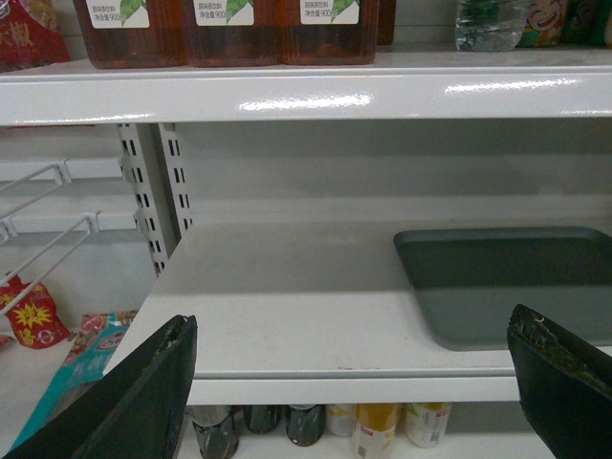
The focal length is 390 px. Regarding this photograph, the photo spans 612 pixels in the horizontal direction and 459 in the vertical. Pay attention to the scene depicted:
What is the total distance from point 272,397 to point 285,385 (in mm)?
20

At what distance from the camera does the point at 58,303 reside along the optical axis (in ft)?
2.503

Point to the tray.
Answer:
(507, 281)

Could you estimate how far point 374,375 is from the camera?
408 millimetres

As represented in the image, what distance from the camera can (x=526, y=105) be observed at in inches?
9.50

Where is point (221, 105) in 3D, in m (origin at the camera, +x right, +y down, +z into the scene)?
(-0.060, -0.086, 0.249)

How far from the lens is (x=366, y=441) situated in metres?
0.573

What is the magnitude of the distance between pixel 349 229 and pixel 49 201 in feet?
1.693

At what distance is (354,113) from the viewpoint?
0.809ft

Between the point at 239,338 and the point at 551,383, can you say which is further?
the point at 239,338

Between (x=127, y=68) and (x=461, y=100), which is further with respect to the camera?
(x=127, y=68)

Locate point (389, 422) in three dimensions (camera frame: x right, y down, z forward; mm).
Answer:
(107, 266, 558)

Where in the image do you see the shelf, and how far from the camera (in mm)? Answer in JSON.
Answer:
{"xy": [278, 297], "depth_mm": 520}

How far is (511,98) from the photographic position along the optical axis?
0.788ft

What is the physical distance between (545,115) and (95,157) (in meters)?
0.638

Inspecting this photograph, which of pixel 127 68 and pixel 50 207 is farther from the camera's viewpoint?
pixel 50 207

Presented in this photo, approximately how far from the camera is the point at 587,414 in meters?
0.075

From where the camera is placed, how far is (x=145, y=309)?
506mm

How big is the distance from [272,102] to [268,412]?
552 mm
